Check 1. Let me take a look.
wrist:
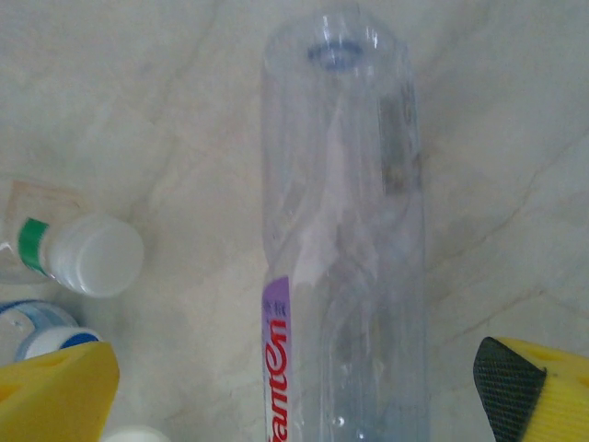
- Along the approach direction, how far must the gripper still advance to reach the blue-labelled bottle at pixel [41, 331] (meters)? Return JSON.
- {"value_m": 0.073}
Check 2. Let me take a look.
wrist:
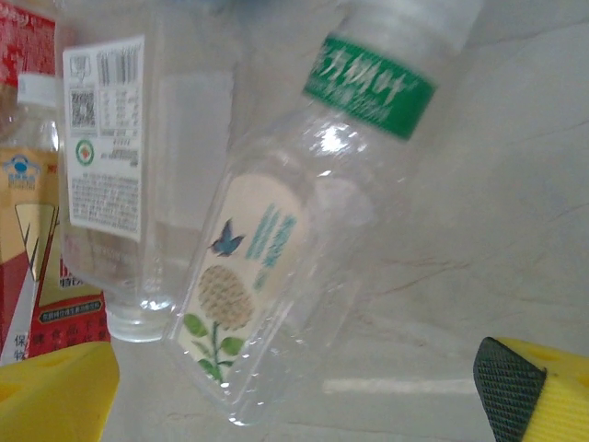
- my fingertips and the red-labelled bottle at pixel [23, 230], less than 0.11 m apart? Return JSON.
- {"value": false}
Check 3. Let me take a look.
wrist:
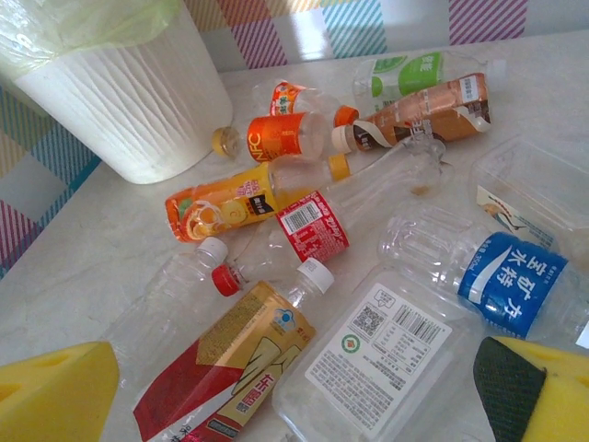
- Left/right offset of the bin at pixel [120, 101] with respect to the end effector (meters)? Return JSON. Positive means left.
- {"left_m": 0.207}
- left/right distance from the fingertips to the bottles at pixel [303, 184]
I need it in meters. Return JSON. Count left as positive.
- {"left_m": -0.011}
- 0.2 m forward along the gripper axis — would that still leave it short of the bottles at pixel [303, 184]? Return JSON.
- {"value": true}
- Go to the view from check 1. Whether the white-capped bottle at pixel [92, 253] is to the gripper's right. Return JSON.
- {"value": false}
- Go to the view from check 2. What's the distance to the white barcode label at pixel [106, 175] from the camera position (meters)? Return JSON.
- {"value_m": 0.171}
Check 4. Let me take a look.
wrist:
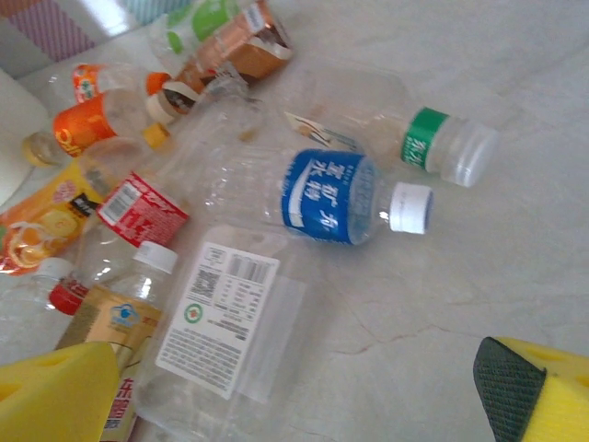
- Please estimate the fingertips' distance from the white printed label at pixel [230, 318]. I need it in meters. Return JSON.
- {"value_m": 0.136}
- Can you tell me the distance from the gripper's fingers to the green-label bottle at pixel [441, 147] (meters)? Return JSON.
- {"value_m": 0.181}
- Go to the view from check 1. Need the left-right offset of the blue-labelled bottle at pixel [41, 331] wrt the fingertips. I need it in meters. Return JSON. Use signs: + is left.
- {"left_m": 0.130}
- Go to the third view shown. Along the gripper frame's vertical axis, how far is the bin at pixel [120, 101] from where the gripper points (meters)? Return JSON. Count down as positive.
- {"down_m": -0.012}
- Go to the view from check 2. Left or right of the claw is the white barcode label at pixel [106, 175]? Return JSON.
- {"value": "left"}
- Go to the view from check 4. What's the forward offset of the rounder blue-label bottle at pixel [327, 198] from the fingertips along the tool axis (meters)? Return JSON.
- {"value_m": 0.135}
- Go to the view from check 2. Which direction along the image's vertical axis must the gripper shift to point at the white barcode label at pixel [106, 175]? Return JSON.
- {"value": "up"}
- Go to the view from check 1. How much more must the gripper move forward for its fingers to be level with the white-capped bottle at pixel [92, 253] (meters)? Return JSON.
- {"value_m": 0.075}
